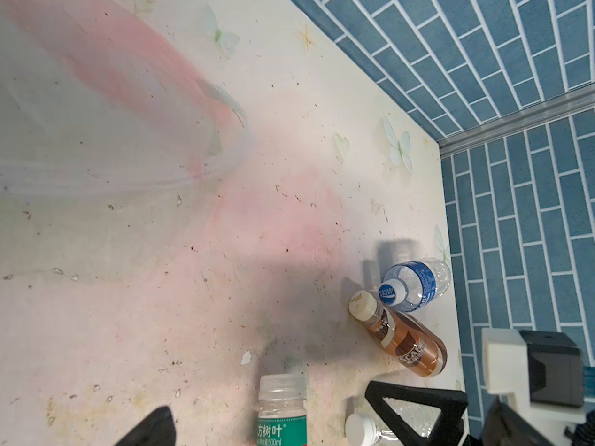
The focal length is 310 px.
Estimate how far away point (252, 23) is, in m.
0.35
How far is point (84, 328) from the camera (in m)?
0.20
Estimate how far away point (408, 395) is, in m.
0.25
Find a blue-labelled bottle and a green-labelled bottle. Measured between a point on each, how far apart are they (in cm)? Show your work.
Blue-labelled bottle: at (419, 283), depth: about 42.8 cm
Green-labelled bottle: at (280, 435), depth: about 24.6 cm
Difference in the image plane: about 18.0 cm
Depth difference = 42.8 - 24.6 = 18.2 cm
Straight-line distance = sqrt(difference in the image plane^2 + depth difference^2) = sqrt(18.0^2 + 18.2^2) = 25.6 cm
